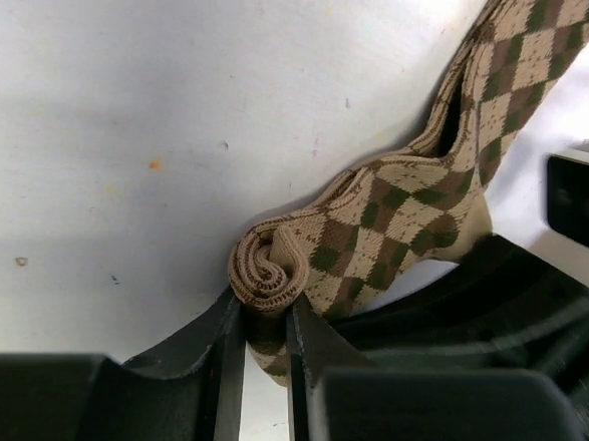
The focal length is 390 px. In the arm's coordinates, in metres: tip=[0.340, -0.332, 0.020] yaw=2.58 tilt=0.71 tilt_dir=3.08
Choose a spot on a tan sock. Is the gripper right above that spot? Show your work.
Tan sock: at (408, 205)
Spot straight below the gripper: (254, 277)
Gap right in the picture ≈ 0.064 m
Gap up in the picture ≈ 0.020 m
Picture right, in the arm's axes = (cos(yaw), sin(yaw)) = (cos(2.58), sin(2.58)) = (-0.846, 0.533)
Picture up, in the arm's axes = (-sin(yaw), cos(yaw)) = (-0.533, -0.846)
Move = gap right × picture right + gap up × picture up = 0.064 × (-0.846, 0.533) + 0.020 × (-0.533, -0.846) = (-0.065, 0.017) m
Goal = tip + move = (0.340, -0.332) + (-0.065, 0.017) = (0.275, -0.315) m
Length of the move = √((-0.065)² + 0.017²) = 0.067 m
Lined up (within 0.02 m)? 0.067 ≥ 0.02, so no
